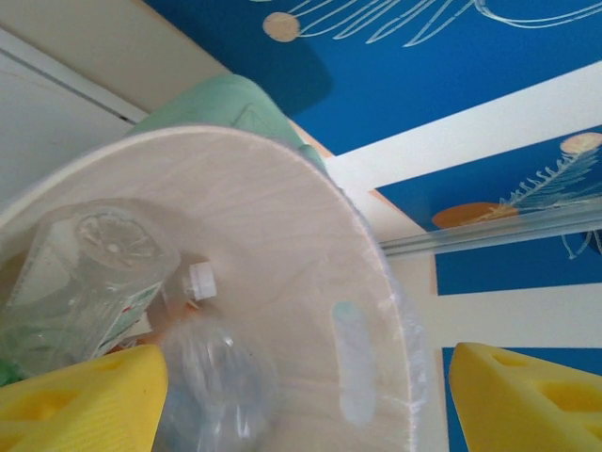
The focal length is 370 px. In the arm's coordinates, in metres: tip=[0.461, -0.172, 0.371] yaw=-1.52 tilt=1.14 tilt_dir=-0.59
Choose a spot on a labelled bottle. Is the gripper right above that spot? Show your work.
Labelled bottle: at (99, 263)
Spot straight below the gripper: (52, 366)
Gap right in the image ≈ 0.003 m
Gap up in the image ≈ 0.050 m
Image right, in the arm's axes = (cos(yaw), sin(yaw)) = (cos(-1.52), sin(-1.52)) = (0.051, -0.999)
Image up, in the arm's axes = (-sin(yaw), cos(yaw)) = (0.999, 0.051)
Move = gap right · image right + gap up · image up = 0.003 · (0.051, -0.999) + 0.050 · (0.999, 0.051) = (0.050, 0.000) m
Goal = tip + move = (0.461, -0.172) + (0.050, 0.000) = (0.511, -0.172) m
Distance to move = √(0.050² + 0.000²) = 0.050 m
Lined up (within 0.02 m)? 0.050 ≥ 0.02, so no
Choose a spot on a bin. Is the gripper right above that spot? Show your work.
Bin: at (239, 201)
Spot straight below the gripper: (52, 366)
Gap right in the image ≈ 0.066 m
Gap up in the image ≈ 0.099 m
Image right, in the arm's axes = (cos(yaw), sin(yaw)) = (cos(-1.52), sin(-1.52)) = (0.051, -0.999)
Image up, in the arm's axes = (-sin(yaw), cos(yaw)) = (0.999, 0.051)
Move = gap right · image right + gap up · image up = 0.066 · (0.051, -0.999) + 0.099 · (0.999, 0.051) = (0.102, -0.061) m
Goal = tip + move = (0.461, -0.172) + (0.102, -0.061) = (0.563, -0.233) m
Distance to move = √(0.102² + (-0.061)²) = 0.119 m
Lined up (within 0.02 m)? 0.119 ≥ 0.02, so no
